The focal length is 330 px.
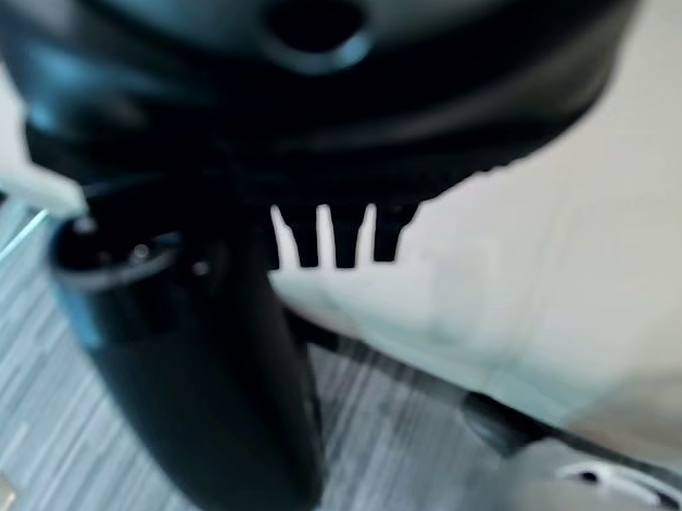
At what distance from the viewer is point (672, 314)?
155 mm

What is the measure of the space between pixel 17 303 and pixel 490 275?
1465 mm

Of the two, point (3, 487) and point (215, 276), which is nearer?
point (215, 276)

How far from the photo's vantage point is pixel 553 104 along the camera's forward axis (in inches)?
1.98

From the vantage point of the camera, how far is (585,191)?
19.3 cm

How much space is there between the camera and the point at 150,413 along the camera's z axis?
0.240 ft

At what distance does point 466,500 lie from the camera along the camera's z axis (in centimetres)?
46.3

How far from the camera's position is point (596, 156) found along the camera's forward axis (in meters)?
0.20

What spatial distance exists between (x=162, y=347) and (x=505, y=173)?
219mm

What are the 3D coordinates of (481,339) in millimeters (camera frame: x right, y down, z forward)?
(88, 52, 202)

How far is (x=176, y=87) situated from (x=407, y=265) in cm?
18.5

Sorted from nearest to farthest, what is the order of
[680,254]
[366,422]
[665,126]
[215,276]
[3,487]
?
1. [215,276]
2. [680,254]
3. [665,126]
4. [366,422]
5. [3,487]

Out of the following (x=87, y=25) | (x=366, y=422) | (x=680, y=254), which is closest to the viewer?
(x=87, y=25)

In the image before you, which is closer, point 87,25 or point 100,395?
point 87,25

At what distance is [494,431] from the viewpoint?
0.48 m

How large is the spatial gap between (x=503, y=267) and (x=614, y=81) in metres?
0.14

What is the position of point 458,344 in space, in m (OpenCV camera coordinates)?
(0.078, 0.059, 0.215)

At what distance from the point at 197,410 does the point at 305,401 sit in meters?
0.04

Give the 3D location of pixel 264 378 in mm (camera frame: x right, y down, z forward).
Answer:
(-20, 32, 83)

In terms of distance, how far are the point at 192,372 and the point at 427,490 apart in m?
0.56

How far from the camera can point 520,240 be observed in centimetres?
19.5

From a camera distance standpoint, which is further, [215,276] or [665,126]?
[665,126]

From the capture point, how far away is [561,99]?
0.05 meters
